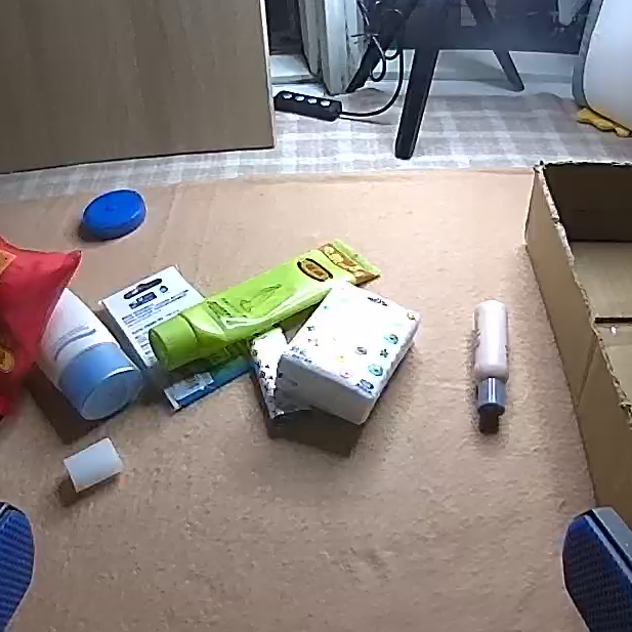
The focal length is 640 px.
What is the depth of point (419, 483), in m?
0.312
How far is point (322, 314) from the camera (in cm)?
35.3
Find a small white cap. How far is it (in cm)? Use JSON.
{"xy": [95, 464], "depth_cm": 32.1}
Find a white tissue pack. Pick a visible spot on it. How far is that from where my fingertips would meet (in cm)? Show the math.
Where the fingertips would meet: at (301, 502), depth ≈ 12.9 cm
White tissue pack: at (340, 362), depth ≈ 32.8 cm
Forward = object depth - fingertip depth = 32.8 - 12.9 = 19.9 cm
Right of the fingertips ≈ 2.2 cm
Down from the fingertips ≈ -1.9 cm
Total distance = sqrt(forward^2 + right^2 + down^2) = sqrt(19.9^2 + 2.2^2 + (-1.9)^2) = 20.1 cm
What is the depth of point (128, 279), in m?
0.438
